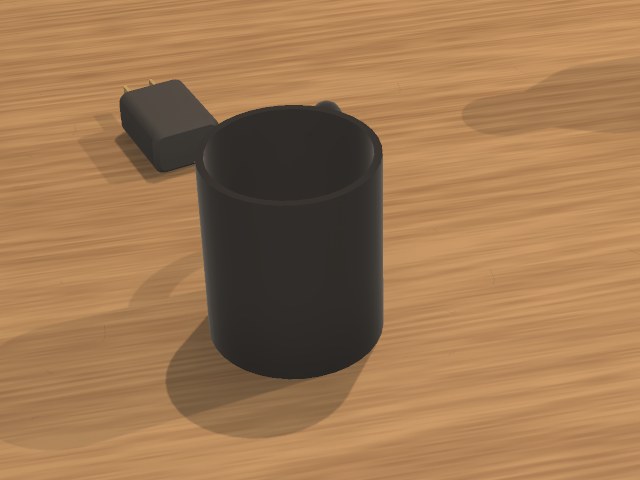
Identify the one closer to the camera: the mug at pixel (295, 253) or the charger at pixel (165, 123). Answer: the mug
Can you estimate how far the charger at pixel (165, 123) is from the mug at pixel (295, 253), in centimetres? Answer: approx. 16.4 centimetres
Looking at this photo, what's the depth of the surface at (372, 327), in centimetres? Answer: approx. 57.8 centimetres
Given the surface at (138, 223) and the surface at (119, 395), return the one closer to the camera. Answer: the surface at (119, 395)
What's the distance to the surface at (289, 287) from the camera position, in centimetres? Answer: approx. 54.6 centimetres
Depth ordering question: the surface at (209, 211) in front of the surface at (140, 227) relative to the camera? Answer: yep
